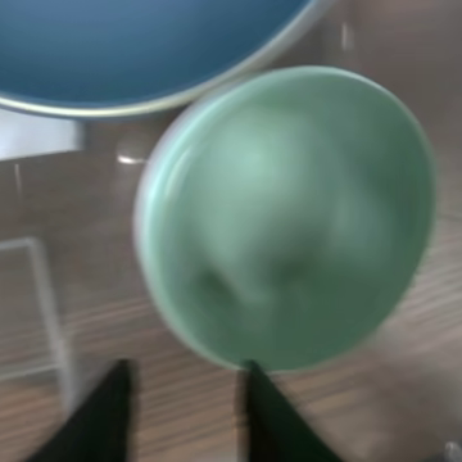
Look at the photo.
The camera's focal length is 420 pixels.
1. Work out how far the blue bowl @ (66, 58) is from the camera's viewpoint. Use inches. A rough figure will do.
6 in
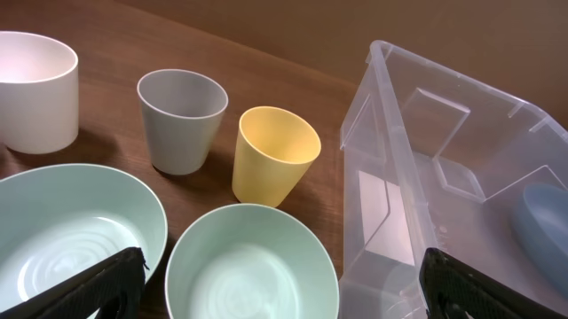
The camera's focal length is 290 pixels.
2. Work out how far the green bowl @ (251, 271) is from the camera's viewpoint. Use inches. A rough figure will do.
10 in
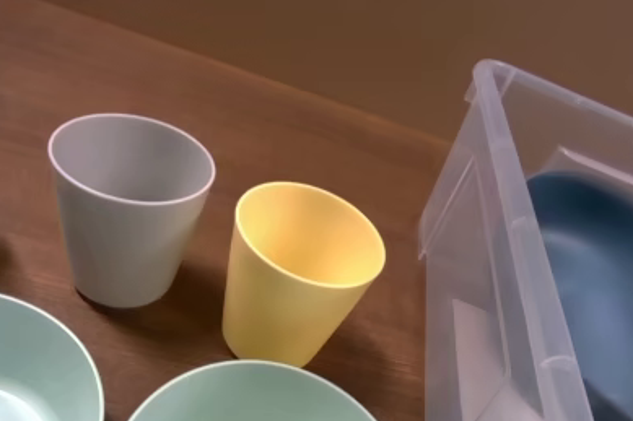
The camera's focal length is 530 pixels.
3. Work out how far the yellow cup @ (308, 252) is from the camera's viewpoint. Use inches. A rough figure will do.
12 in
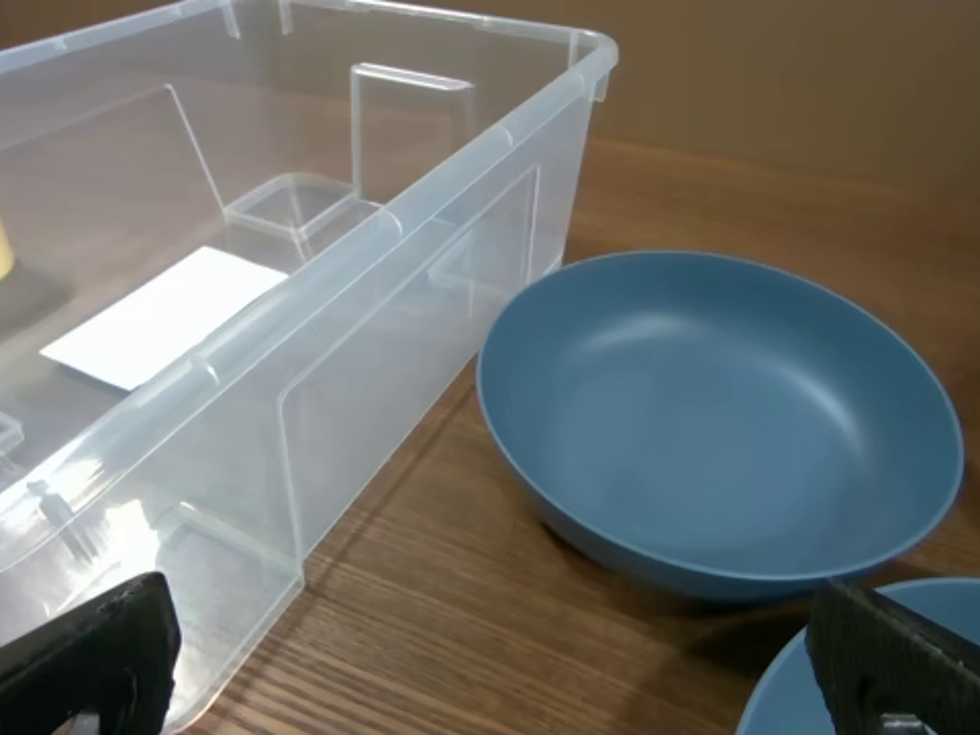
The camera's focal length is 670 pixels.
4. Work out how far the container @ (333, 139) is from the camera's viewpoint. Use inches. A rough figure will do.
19 in
